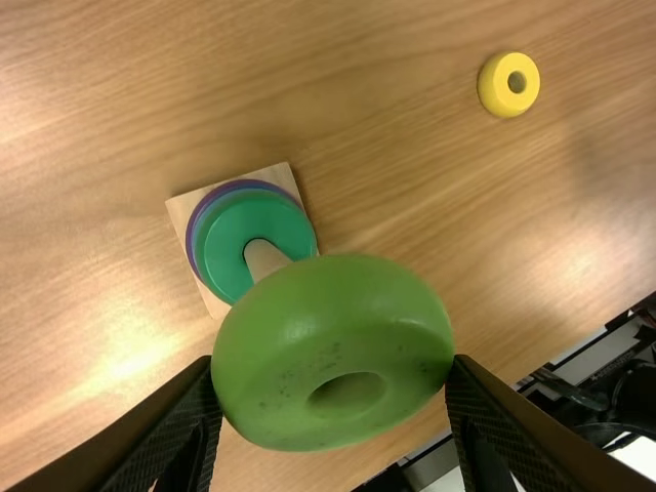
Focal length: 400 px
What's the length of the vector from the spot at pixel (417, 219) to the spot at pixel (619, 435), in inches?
It comes to 12.2 inches.
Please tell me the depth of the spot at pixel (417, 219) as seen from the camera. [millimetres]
Close to 319 millimetres.
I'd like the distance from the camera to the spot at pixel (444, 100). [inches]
I'd say 12.4 inches.
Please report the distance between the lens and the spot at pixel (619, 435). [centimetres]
Around 39.2 centimetres.
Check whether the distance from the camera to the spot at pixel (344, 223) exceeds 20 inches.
no
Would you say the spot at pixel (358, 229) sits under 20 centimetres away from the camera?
no
